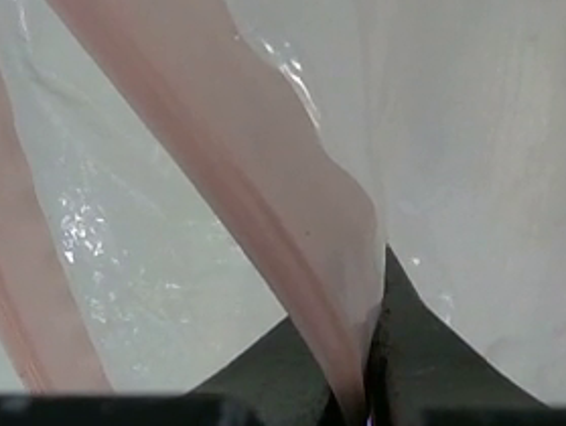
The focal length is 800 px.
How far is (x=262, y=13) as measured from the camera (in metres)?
0.342

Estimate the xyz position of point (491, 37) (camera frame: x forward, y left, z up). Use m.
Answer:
(0.312, -0.083, 0.073)

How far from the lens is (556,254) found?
0.326 metres

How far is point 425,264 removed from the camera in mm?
348

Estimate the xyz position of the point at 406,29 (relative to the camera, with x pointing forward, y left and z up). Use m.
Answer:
(0.325, -0.050, 0.078)

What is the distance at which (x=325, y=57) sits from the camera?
0.341 metres

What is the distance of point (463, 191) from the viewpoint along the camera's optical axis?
0.334 meters

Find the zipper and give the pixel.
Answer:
(185,69)

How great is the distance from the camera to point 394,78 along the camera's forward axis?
1.091 feet

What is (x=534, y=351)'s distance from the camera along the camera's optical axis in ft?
1.116

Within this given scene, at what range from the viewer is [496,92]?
318 mm
